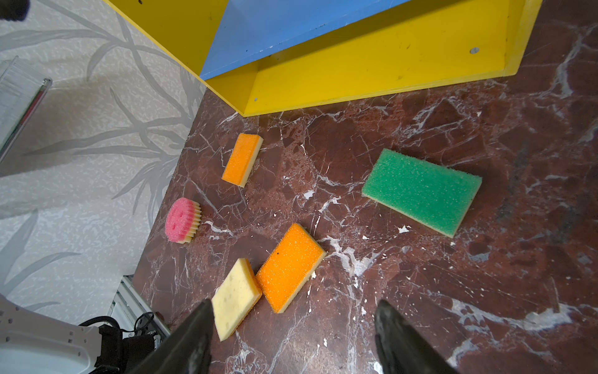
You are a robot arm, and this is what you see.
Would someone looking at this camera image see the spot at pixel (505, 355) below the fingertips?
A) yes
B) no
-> A
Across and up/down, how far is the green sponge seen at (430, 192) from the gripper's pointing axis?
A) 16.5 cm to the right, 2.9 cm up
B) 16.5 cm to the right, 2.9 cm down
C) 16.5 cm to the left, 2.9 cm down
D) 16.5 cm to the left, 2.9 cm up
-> B
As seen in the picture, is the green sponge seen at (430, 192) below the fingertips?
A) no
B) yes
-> A
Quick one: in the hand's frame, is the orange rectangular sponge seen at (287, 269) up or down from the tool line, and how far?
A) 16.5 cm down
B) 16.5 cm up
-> A
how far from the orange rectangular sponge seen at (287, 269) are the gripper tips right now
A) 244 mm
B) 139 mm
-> A
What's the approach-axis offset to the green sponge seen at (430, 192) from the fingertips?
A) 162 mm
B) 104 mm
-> A
